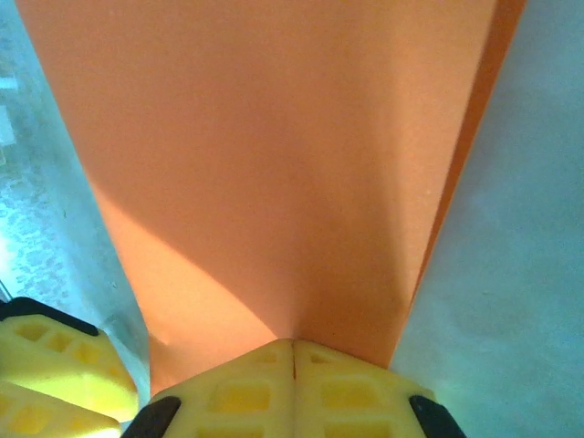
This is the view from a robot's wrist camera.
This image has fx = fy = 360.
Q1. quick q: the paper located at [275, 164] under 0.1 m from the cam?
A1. yes

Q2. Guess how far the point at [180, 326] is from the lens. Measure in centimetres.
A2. The point at [180, 326] sits about 13.6 cm away.

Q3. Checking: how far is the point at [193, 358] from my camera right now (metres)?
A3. Maybe 0.137 m.

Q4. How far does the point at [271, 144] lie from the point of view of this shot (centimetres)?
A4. 7.6 cm.

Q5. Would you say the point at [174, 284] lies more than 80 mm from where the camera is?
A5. yes

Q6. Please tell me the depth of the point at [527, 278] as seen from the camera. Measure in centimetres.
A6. About 5.3 cm.

